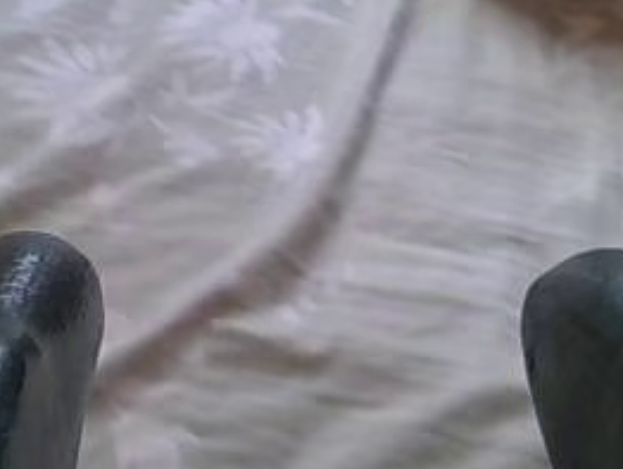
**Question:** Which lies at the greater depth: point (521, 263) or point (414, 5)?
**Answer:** The farther one is point (414, 5).

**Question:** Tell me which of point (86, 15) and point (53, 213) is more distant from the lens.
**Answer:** Point (86, 15) is more distant.

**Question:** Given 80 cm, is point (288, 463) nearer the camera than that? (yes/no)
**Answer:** Yes

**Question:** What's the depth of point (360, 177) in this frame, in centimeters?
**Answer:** 53.2 cm, roughly.

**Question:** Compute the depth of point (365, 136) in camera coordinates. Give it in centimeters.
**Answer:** Depth: 55.5 cm.

